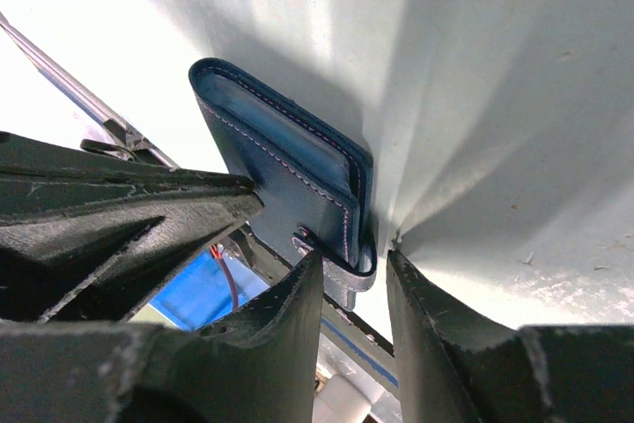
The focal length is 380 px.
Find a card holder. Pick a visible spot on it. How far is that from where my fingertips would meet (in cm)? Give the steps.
Where the fingertips would meet: at (354, 257), depth ≈ 14.9 cm
Card holder: at (307, 166), depth ≈ 11.2 cm
Ahead = object depth − fingertip depth = 11.2 − 14.9 = -3.7 cm
Right of the fingertips ≈ -1.4 cm
Down from the fingertips ≈ -3.1 cm
Total distance = √(ahead² + right² + down²) = √((-3.7)² + (-1.4)² + (-3.1)²) = 5.0 cm
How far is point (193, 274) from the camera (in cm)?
59.0
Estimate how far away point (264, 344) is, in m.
0.060
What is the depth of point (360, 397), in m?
0.551
